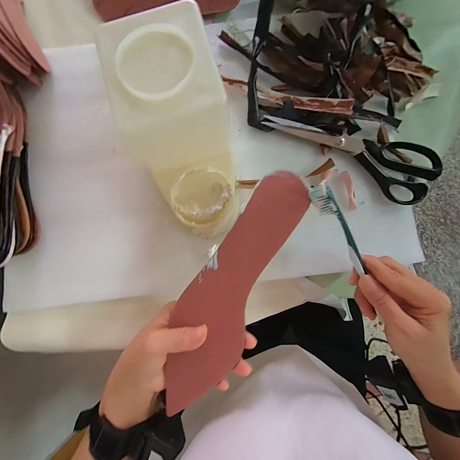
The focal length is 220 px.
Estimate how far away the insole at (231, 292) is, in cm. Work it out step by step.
Edges: (279, 171), (169, 416)
Actual span parallel to the image plane ≈ 25.8 cm
Span in pixels = √((279 - 169)² + (416 - 171)²) = 269 px
Distance from the camera = focal length × actual span / span in pixels = 220 × 25.8 / 269 = 21.1 cm
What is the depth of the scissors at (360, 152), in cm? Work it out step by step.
Edges: (264, 124), (441, 160)
Actual span parallel to the image plane ≈ 22.8 cm
Span in pixels = √((441 - 264)² + (160 - 124)²) = 181 px
Distance from the camera = focal length × actual span / span in pixels = 220 × 22.8 / 181 = 27.7 cm
